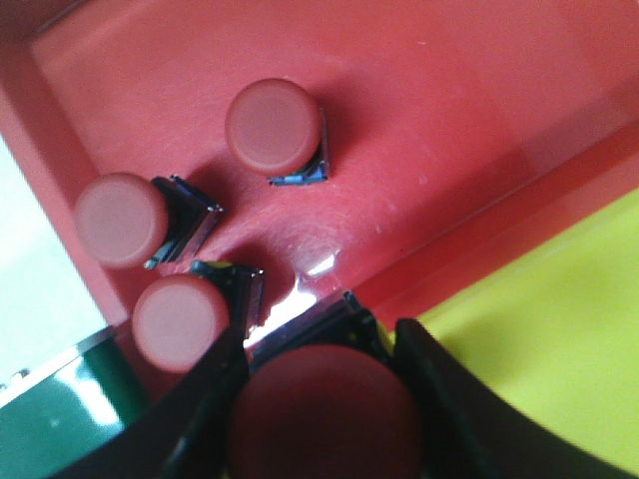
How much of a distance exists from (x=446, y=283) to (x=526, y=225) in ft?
0.145

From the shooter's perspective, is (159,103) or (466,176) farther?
(159,103)

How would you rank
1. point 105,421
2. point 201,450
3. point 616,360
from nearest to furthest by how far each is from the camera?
1. point 201,450
2. point 105,421
3. point 616,360

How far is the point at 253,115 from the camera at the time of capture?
193 mm

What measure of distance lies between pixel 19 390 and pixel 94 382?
3.2cm

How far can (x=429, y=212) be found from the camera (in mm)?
256

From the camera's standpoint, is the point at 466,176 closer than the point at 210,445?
No

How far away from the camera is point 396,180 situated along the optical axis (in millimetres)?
258

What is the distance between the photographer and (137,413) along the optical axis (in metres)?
0.211

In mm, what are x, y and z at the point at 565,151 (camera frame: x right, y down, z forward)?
(124, -38, 247)

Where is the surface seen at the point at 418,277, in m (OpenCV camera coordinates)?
(0.048, 0.024, 0.231)

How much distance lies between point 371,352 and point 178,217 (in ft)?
0.457

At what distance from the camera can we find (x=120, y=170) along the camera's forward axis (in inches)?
10.88

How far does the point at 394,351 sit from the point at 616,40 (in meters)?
0.221

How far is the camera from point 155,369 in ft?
0.784

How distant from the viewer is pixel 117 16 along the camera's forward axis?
277 millimetres

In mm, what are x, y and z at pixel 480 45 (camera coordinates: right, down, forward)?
(84, -93, 252)

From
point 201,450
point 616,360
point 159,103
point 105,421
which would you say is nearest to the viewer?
point 201,450

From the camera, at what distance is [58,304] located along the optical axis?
28.5 cm

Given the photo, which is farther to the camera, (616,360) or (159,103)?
(159,103)

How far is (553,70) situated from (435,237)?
10.1 centimetres

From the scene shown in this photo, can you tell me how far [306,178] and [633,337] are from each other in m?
0.180

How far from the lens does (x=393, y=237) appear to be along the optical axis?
25.8cm
